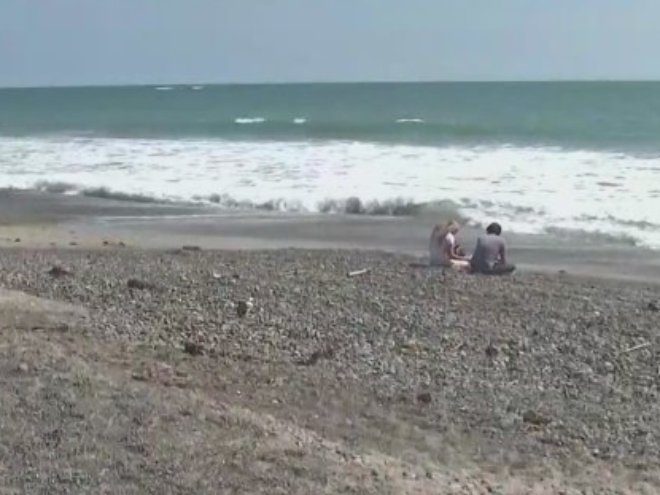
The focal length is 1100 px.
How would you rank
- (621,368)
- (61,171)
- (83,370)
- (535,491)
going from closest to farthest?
(535,491) < (83,370) < (621,368) < (61,171)

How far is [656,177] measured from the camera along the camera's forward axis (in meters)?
25.9

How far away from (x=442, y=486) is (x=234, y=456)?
1.12 meters

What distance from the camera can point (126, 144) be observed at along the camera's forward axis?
4151 centimetres

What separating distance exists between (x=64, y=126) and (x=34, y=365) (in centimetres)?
5212

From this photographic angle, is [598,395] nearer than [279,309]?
Yes

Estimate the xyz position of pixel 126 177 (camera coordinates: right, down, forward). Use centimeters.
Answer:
(-523, -179, 2778)

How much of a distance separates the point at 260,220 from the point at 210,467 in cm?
1421

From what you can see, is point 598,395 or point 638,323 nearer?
point 598,395

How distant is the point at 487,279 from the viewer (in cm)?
1240

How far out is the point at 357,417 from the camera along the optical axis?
7154 mm

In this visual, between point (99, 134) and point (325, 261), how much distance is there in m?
37.5

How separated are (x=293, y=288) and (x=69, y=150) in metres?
28.5

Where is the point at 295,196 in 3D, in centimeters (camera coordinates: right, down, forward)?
(-75, -109, 2334)

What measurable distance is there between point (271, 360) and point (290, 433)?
1.93 meters

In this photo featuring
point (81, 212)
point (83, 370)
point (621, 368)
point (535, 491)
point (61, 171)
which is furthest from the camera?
point (61, 171)

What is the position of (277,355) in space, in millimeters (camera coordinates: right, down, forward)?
(-414, 840, 8585)

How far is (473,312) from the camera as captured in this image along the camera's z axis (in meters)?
10.5

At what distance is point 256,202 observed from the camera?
22606 mm

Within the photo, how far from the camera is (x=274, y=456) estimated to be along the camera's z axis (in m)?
6.03

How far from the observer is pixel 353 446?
654 cm

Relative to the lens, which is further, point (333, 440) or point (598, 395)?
point (598, 395)

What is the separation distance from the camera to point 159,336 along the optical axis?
888 cm
